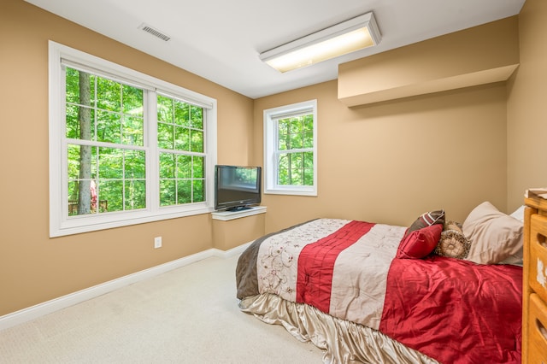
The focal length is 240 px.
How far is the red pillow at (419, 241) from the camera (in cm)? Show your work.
Opposite edges: (396, 256), (442, 225)
Actual span ≈ 40.4 cm
Span in pixels = √((442 - 396)² + (256 - 225)²) = 55 px
Distance from the camera = focal length · actual span / span in pixels = 240 · 40.4 / 55 = 176.3 cm
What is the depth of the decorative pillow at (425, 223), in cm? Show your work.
Opposite edges: (406, 230), (445, 221)
Actual span ≈ 35.0 cm
Span in pixels = √((445 - 406)² + (230 - 221)²) = 40 px
Distance from the camera = focal length · actual span / span in pixels = 240 · 35.0 / 40 = 210.0 cm
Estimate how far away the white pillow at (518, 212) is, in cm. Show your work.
Opposite edges: (523, 205), (516, 219)
Actual span ≈ 11.5 cm
Span in pixels = √((523 - 516)² + (219 - 205)²) = 16 px
Distance from the camera = focal length · actual span / span in pixels = 240 · 11.5 / 16 = 172.5 cm
